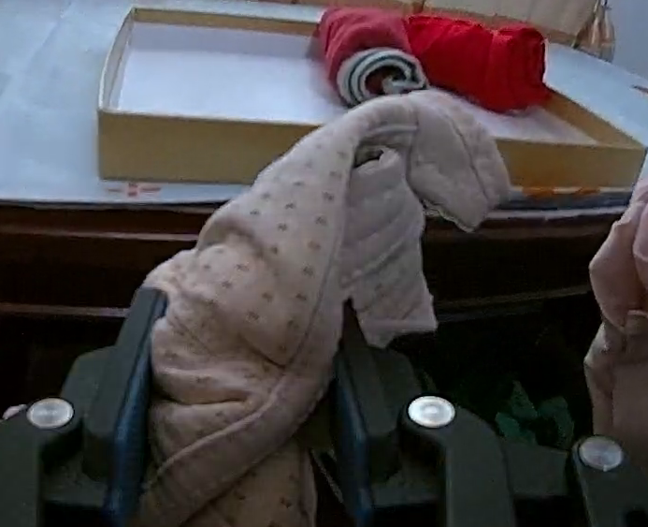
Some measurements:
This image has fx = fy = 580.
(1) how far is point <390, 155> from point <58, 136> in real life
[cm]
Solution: ~18.7 centimetres
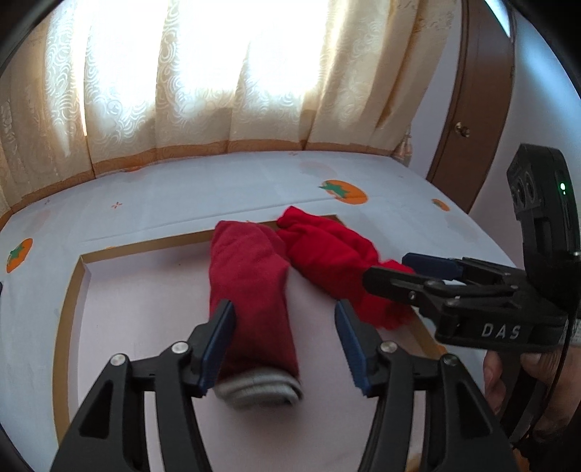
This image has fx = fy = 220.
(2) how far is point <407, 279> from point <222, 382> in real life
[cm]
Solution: ~12.1 centimetres
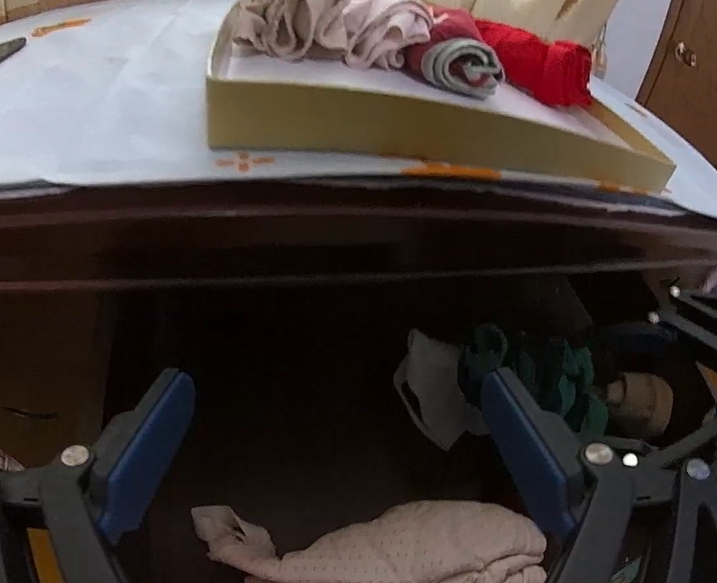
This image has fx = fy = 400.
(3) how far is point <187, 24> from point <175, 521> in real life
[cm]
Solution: ~39.3 centimetres
